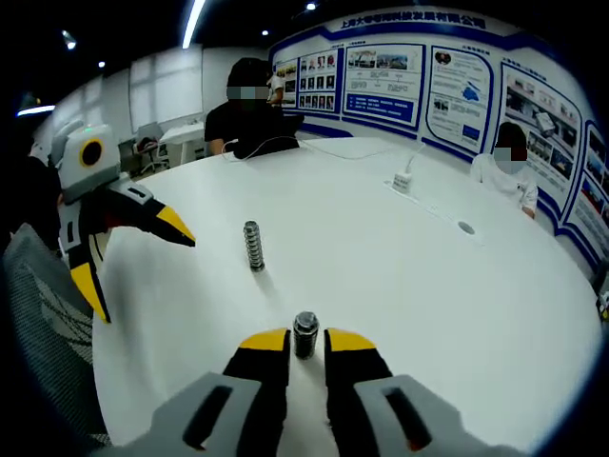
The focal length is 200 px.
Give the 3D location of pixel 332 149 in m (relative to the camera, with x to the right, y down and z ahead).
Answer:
(0.089, -0.311, 0.671)

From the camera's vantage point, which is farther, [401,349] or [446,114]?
[446,114]

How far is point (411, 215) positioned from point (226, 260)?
30.4 cm

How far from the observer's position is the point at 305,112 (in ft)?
10.052

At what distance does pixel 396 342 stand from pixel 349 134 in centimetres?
288.9

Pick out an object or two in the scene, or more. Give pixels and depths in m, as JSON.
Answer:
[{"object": "spring", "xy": [305, 327], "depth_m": 0.107}]

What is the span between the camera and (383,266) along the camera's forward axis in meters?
0.224

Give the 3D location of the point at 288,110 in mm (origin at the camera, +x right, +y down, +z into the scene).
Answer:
(-376, -2468, 3417)

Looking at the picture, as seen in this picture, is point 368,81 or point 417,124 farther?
point 368,81

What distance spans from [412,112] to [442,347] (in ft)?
7.536

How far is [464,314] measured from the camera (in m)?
0.162

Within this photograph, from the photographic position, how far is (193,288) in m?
0.184

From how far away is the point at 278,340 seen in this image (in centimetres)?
8.5

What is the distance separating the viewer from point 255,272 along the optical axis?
21.0 centimetres

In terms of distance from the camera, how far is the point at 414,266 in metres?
0.224

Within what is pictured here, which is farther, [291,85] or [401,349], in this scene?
[291,85]

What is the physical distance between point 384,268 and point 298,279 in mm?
102

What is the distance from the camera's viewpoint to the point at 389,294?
0.628 feet
